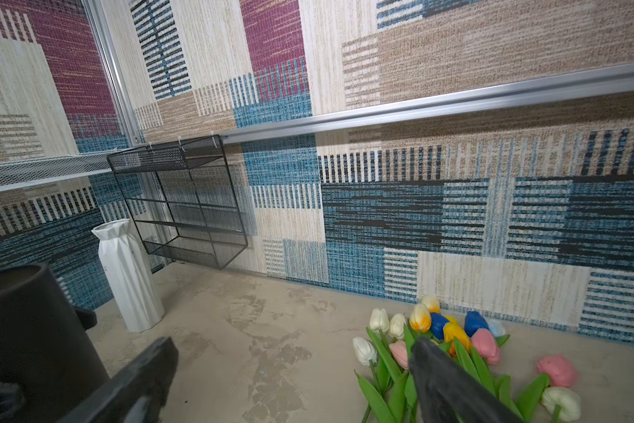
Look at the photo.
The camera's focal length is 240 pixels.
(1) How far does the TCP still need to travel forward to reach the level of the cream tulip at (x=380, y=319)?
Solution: About 25.1 centimeters
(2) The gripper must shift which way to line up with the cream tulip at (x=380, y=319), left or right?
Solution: Right
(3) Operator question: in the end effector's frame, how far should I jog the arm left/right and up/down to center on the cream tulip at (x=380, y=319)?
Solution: 16.1 centimeters to the right, 26.9 centimeters down
